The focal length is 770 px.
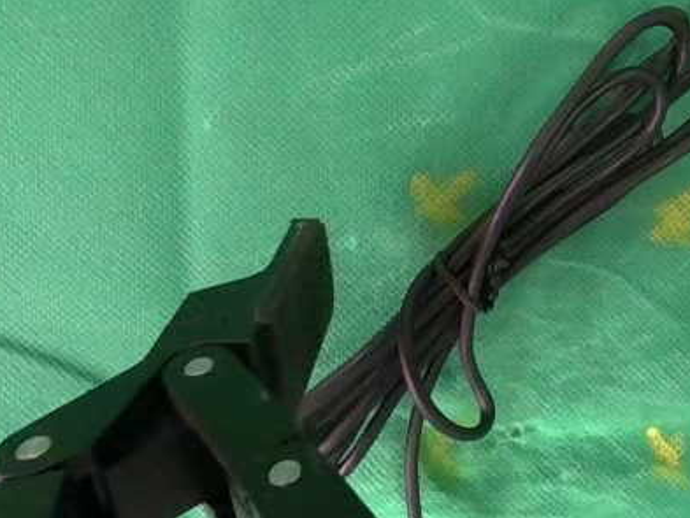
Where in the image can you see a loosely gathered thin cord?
(546, 215)

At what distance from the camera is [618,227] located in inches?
6.62

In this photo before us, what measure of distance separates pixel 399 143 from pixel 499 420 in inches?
2.75

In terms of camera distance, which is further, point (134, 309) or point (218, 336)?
point (134, 309)

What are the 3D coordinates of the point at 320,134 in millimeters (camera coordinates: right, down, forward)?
(-5, -28, 172)

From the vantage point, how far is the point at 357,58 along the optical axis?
167mm

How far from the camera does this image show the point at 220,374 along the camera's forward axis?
10.7 cm

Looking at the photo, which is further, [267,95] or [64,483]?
[267,95]

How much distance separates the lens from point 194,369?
10.9 centimetres

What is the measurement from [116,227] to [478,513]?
107mm

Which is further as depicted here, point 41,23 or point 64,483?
point 41,23

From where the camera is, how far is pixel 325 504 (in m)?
0.083

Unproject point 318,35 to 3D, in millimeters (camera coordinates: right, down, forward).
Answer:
(-5, -48, 167)

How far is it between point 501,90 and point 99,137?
0.088 meters

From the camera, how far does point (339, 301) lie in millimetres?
180

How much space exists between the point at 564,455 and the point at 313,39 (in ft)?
0.372

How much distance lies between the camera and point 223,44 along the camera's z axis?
17.0 cm

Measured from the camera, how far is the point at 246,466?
3.55 inches
